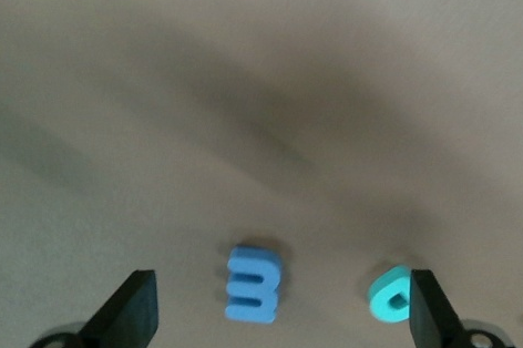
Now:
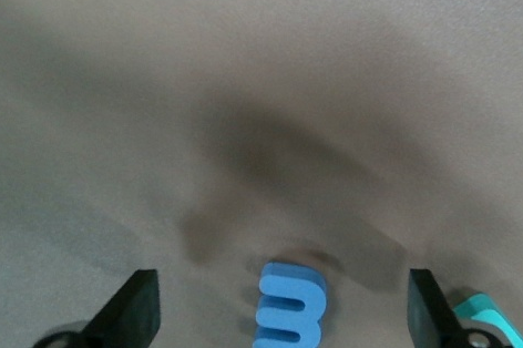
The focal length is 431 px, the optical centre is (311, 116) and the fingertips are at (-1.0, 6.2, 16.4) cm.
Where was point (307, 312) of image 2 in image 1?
[266, 284]
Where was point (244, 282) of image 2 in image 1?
[216, 262]
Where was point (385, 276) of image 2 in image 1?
[325, 255]
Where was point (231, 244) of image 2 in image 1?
[204, 233]
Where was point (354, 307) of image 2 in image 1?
[302, 278]
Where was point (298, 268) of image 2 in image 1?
[258, 251]
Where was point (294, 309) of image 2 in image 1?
[255, 282]
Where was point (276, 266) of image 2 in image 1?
[241, 250]
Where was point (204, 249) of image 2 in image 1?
[183, 238]
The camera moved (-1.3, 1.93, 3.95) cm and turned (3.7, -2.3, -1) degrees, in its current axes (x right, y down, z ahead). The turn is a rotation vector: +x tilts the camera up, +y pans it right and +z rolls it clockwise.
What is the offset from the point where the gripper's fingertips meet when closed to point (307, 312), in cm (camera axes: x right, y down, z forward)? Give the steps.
Same point in image 1: (266, 284)
Lens distortion: small
With the camera's turn undone = (266, 284) rotated by (-3.7, 2.3, 1) degrees = (279, 316)
Disparity in x = 279 - 307 = -28 px
Pixels from centre = 279 - 311 = -32 px
Depth = (focal length * move right - pixels from centre * move ahead) / disparity = (431 * (-1.3) - (-32) * 3.95) / (-28) = (-560.3 - (-126.4)) / (-28) = -433.9 / (-28) = 15.5 cm
Right of the camera = (x - centre x) * depth / focal length = (307 - 311) * 15.5 / 431 = -0.1 cm
Down from the camera = (y - centre y) * depth / focal length = (312 - 116) * 15.5 / 431 = 7.0 cm
From the fingertips = (right, down, depth) - fingertips = (-0.1, 7.0, 15.5) - (-1.0, 6.2, 16.4) = (0.9, 0.8, -0.9) cm
Would closing now pinch that exact spot? yes
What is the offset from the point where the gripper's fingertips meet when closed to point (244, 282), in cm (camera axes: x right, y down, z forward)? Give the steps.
Same point in image 1: (216, 262)
Lens distortion: small
With the camera's turn undone = (216, 262) rotated by (-3.7, 2.3, 1) degrees = (229, 291)
Disparity in x = 229 - 244 = -15 px
Pixels from centre = 229 - 311 = -82 px
Depth = (focal length * move right - pixels from centre * move ahead) / disparity = (431 * (-1.3) - (-82) * 3.95) / (-15) = (-560.3 - (-323.9)) / (-15) = -236.4 / (-15) = 15.8 cm
Right of the camera = (x - centre x) * depth / focal length = (244 - 311) * 15.8 / 431 = -2.5 cm
Down from the camera = (y - centre y) * depth / focal length = (282 - 116) * 15.8 / 431 = 6.1 cm
From the fingertips = (right, down, depth) - fingertips = (-2.5, 6.1, 15.8) - (-1.0, 6.2, 16.4) = (-1.5, -0.1, -0.6) cm
Would closing now pinch that exact spot? yes
